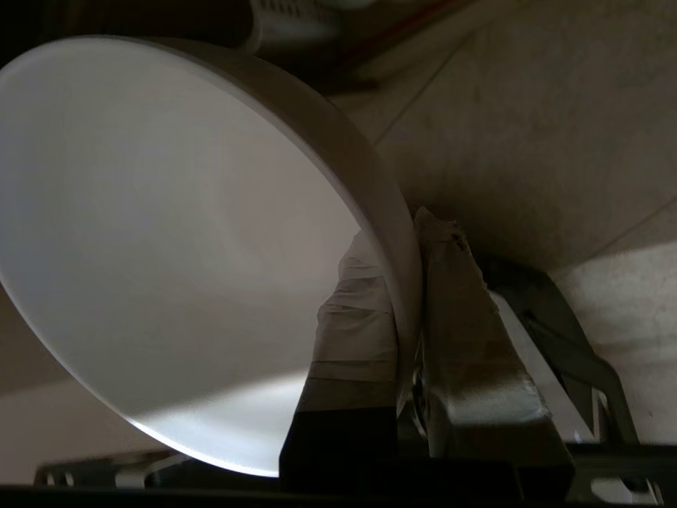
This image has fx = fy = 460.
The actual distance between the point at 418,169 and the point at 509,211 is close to 15 cm.
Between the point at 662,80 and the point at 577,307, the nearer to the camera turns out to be the point at 662,80.
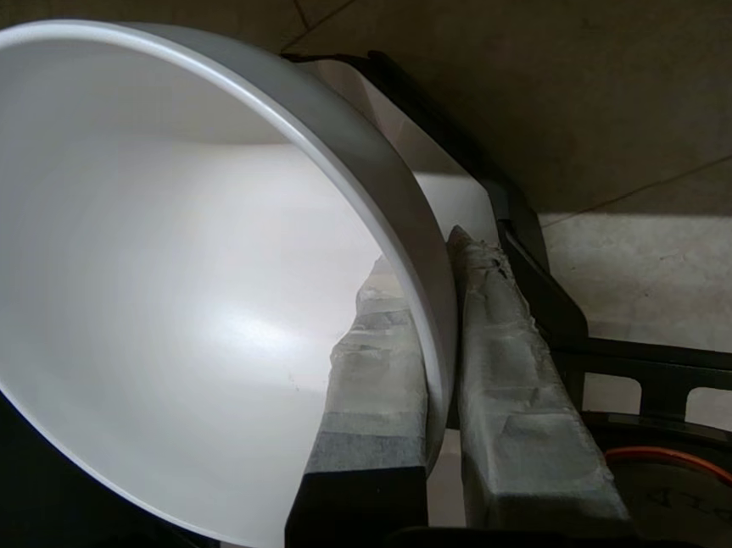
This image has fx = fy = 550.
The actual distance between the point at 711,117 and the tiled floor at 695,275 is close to 17 cm.
